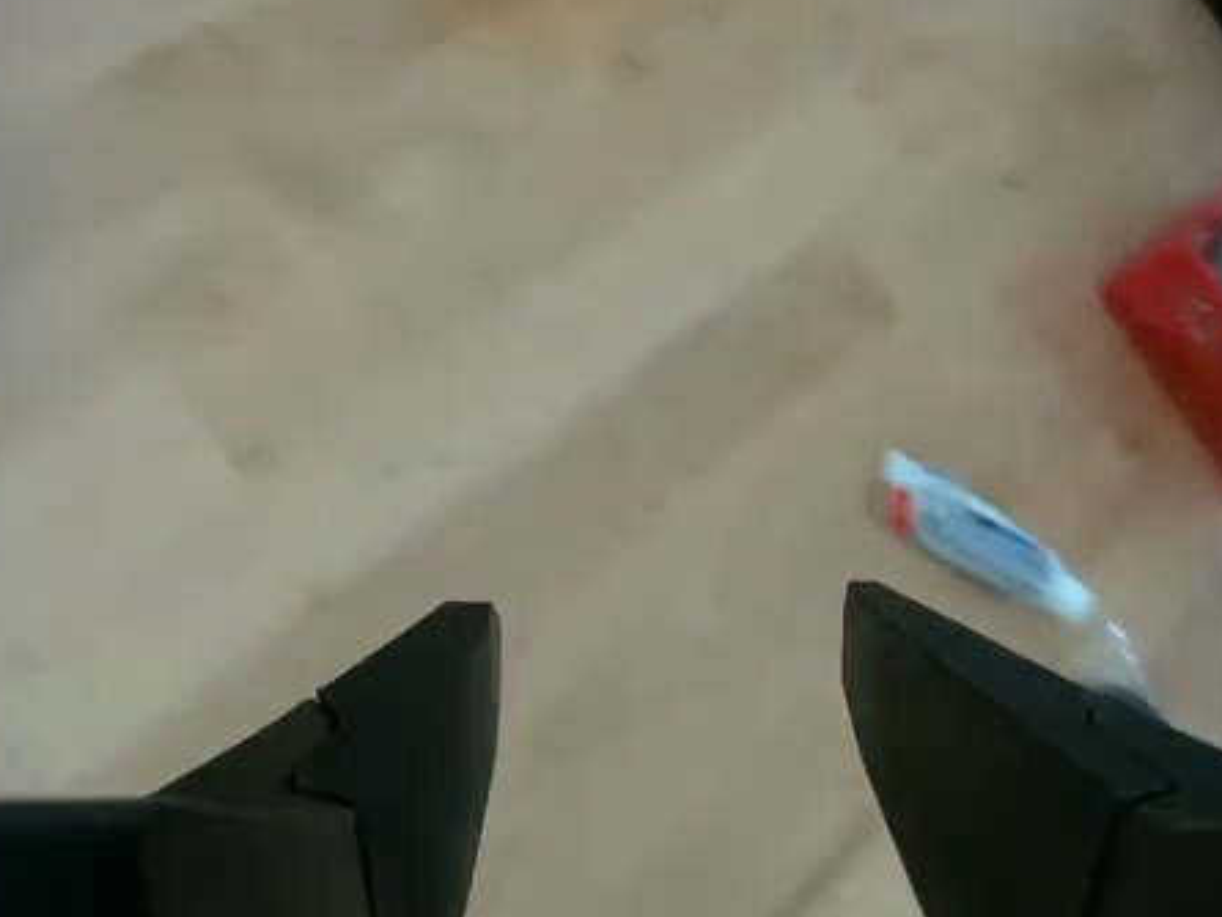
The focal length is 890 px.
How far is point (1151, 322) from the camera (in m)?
0.40
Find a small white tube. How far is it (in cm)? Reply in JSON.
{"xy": [940, 514], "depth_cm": 34.8}
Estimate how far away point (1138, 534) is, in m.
0.39
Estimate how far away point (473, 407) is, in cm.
31.6
